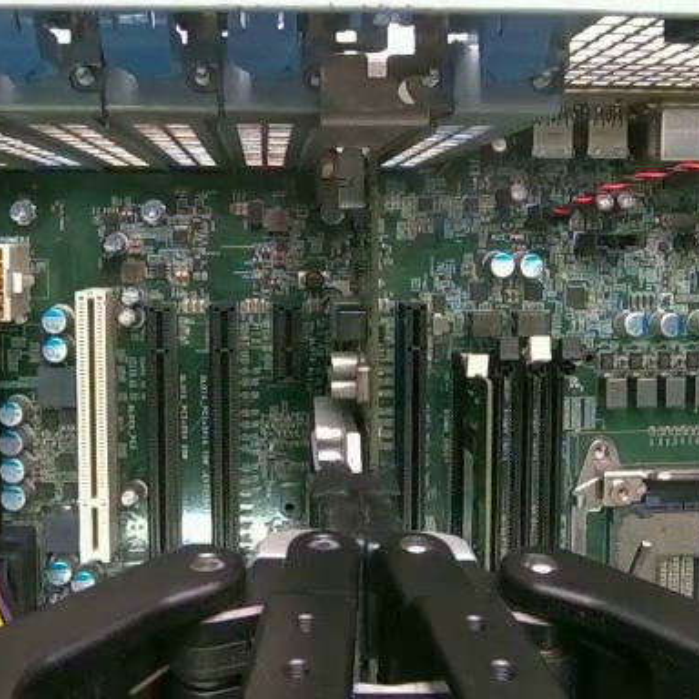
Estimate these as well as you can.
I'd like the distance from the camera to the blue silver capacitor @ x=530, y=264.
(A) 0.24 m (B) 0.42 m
(A)

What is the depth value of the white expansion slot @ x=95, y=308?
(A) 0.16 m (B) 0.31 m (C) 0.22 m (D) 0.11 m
(C)

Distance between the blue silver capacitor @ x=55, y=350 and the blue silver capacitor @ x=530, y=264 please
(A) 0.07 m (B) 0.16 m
(B)

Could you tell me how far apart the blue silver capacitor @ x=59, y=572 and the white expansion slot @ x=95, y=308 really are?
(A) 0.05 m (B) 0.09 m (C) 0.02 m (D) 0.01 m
(B)

